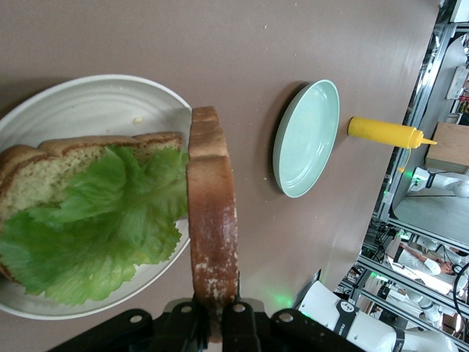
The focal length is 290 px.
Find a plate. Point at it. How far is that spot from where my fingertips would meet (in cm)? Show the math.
Where the fingertips would meet: at (219, 286), depth ≈ 16.4 cm
Plate: at (306, 131), depth ≈ 50.4 cm
Forward = object depth - fingertip depth = 50.4 - 16.4 = 34.0 cm
Right of the fingertips ≈ 13.4 cm
Down from the fingertips ≈ -14.6 cm
Total distance = √(forward² + right² + down²) = √(34.0² + 13.4² + (-14.6)²) = 39.4 cm
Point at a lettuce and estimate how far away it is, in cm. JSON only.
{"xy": [72, 251], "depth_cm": 20.1}
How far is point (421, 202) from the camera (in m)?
2.435
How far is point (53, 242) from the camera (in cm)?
19.0
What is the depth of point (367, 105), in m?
0.761
